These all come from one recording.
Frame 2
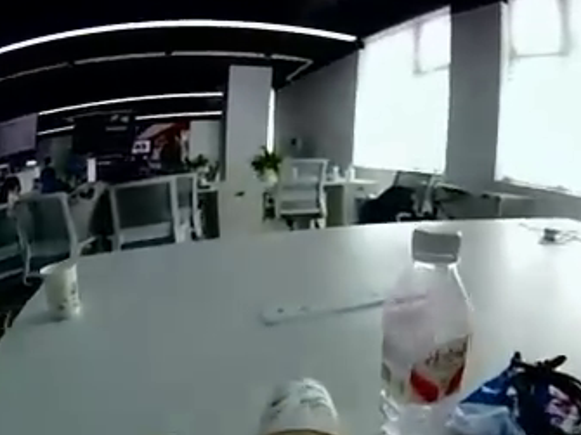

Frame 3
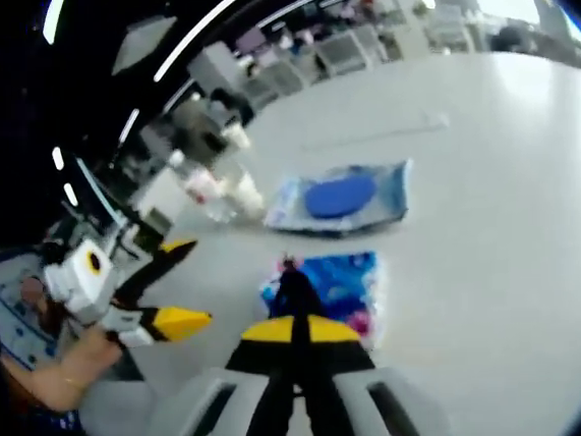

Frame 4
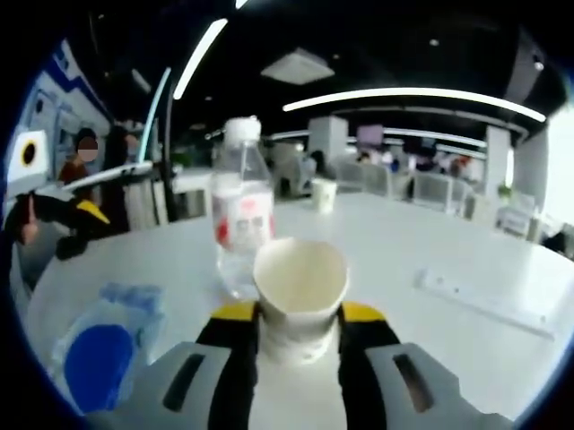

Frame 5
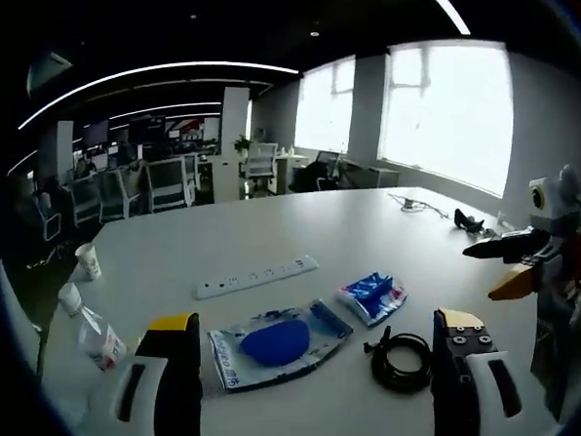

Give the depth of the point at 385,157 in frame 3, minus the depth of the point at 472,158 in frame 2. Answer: -255 cm
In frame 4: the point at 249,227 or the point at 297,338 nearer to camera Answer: the point at 297,338
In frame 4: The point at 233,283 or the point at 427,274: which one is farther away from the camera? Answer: the point at 427,274
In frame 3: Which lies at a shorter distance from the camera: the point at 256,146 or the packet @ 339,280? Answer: the packet @ 339,280
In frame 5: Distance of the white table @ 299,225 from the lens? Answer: approx. 71 cm
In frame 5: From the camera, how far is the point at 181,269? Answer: approx. 44 cm
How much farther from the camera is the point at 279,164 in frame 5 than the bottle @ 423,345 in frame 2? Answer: 316 cm
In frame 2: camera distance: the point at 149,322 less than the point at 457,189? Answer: yes
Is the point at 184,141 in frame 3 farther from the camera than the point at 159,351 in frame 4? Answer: yes
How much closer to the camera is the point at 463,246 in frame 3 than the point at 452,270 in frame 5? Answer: 28 cm
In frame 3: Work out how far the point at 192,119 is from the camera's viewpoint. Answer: approx. 474 cm
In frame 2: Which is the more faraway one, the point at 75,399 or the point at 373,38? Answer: the point at 373,38
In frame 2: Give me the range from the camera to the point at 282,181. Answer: approx. 330 cm
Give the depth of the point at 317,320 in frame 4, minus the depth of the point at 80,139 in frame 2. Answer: -274 cm
